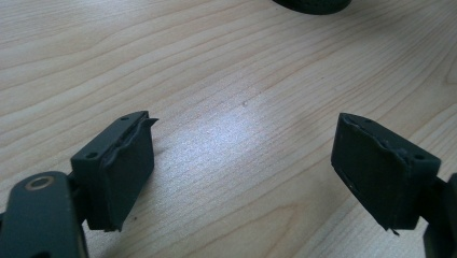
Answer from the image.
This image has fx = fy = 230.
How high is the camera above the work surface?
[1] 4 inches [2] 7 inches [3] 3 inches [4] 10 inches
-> [1] 4 inches
